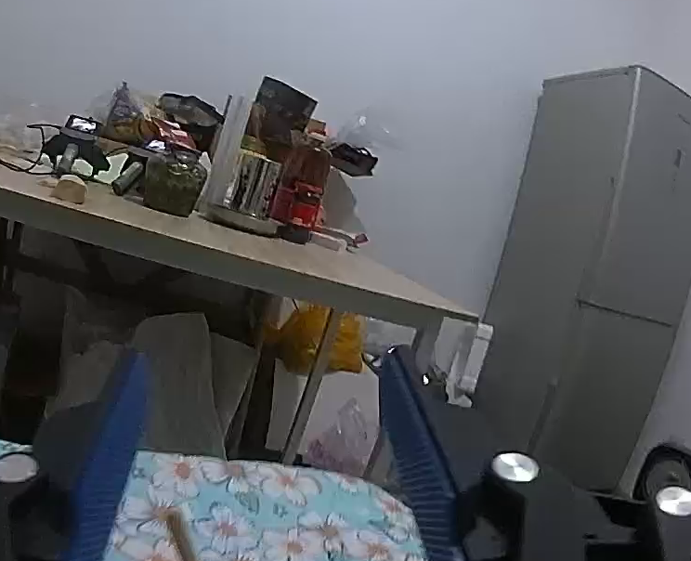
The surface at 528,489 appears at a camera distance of 0.3ft.
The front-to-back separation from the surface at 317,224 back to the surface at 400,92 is 2.9ft.
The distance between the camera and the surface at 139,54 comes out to 6.4ft.
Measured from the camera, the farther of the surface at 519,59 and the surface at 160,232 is the surface at 519,59.
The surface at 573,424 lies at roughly 6.7ft from the camera.
